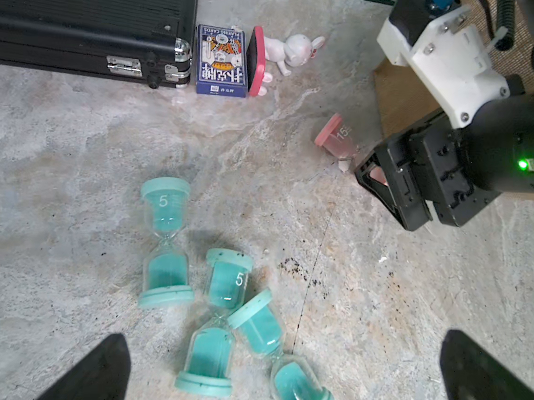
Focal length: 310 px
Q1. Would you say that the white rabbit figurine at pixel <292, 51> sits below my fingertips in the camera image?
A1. nope

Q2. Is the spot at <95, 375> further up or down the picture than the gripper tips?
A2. down

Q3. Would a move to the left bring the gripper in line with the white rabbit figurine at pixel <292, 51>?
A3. nope

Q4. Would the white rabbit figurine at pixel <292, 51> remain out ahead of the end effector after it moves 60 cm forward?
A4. nope

